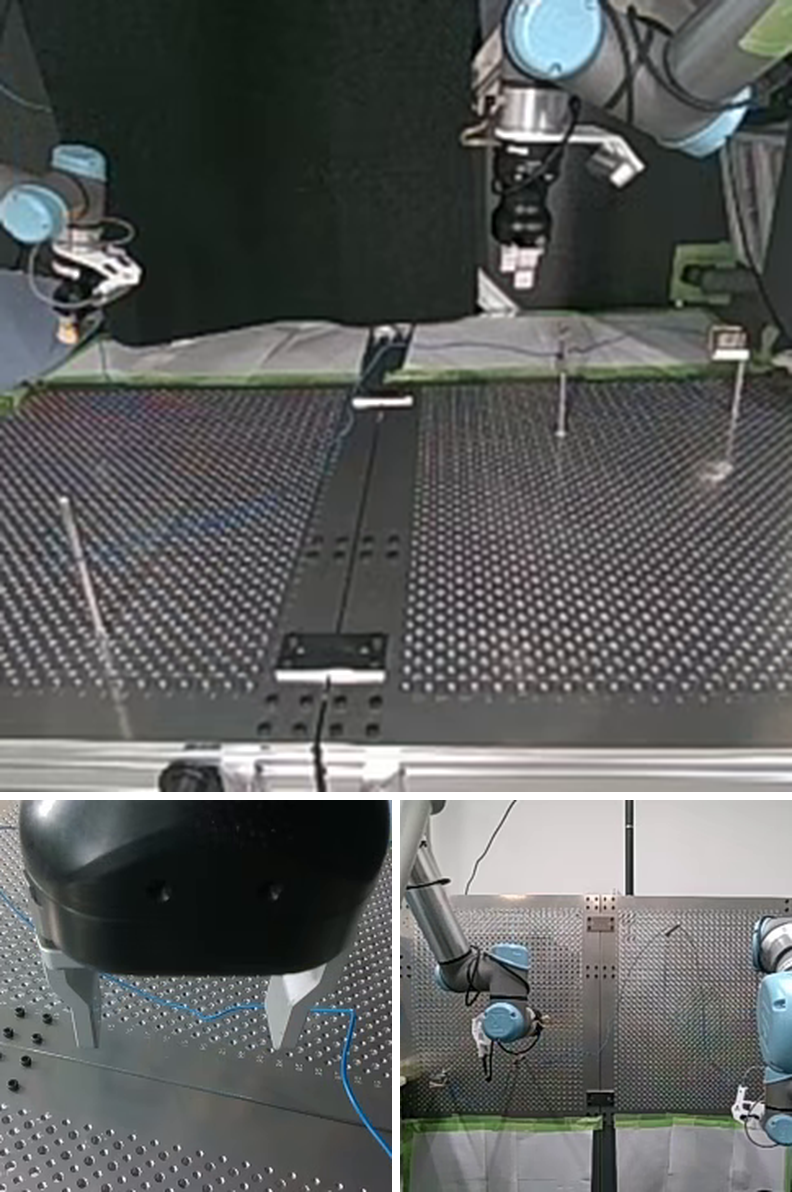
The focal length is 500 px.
The black screws at pixel (25, 1062) is at a depth of 464 mm.
Of the two, the spot at pixel (369, 921) and the spot at pixel (7, 1079), the one nearest the camera is the spot at pixel (7, 1079).
The camera sees the spot at pixel (131, 991) at a depth of 564 mm.
Straight-line distance, the black screws at pixel (25, 1062) to the spot at pixel (59, 1044): 39 mm.
The distance from the camera to the spot at pixel (74, 1156) is 404 mm.
The distance from the spot at pixel (131, 991) to the spot at pixel (369, 921) is 393 mm.
In this photo, of the spot at pixel (268, 841) and the spot at pixel (59, 1044), the more distant one is the spot at pixel (59, 1044).
